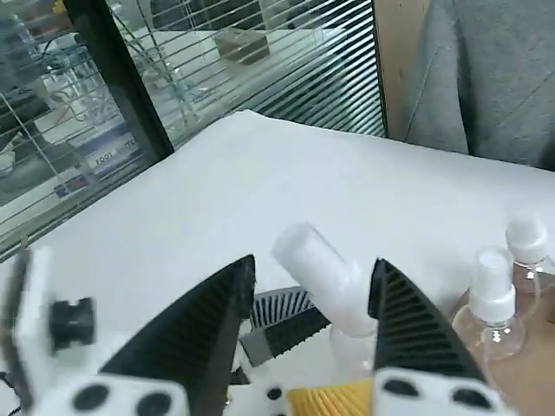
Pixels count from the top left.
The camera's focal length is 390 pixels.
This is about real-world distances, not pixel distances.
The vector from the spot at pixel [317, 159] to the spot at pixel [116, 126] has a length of 38.3 cm.
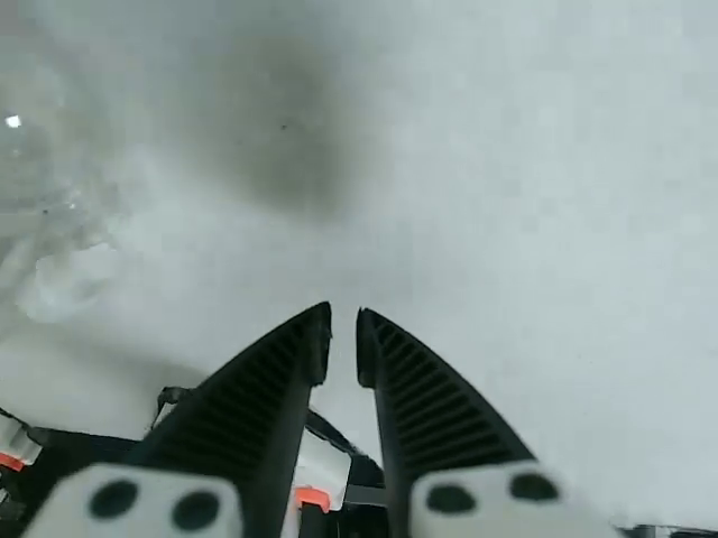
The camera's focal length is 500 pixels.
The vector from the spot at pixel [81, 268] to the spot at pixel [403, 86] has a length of 14.4 cm.
